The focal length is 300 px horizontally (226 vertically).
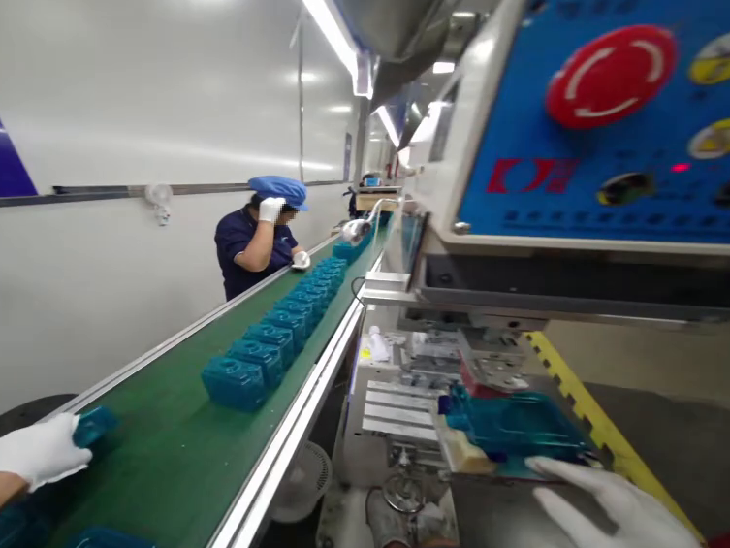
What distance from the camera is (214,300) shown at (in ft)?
6.599

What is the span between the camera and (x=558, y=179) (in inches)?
7.37

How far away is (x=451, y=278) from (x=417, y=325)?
0.895 feet

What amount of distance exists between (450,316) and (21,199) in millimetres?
1624

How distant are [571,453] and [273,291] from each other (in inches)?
39.44

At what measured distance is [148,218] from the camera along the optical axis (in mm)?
1472

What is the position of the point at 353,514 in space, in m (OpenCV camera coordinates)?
(-0.029, 0.979, 0.810)

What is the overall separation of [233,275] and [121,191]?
0.847m

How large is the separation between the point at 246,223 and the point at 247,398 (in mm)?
1006

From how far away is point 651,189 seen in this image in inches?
7.40

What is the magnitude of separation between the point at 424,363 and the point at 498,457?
10.31 inches

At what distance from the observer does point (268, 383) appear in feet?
1.668

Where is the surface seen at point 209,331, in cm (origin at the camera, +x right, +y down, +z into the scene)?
(-43.1, 20.9, 76.2)

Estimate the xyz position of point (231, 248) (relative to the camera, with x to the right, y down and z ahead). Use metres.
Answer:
(-0.541, -0.136, 1.174)

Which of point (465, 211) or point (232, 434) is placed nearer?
point (465, 211)

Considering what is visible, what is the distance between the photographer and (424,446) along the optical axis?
438mm

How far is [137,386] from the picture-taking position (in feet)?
1.714

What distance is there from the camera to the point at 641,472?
4.391 ft

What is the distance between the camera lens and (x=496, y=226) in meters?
0.199
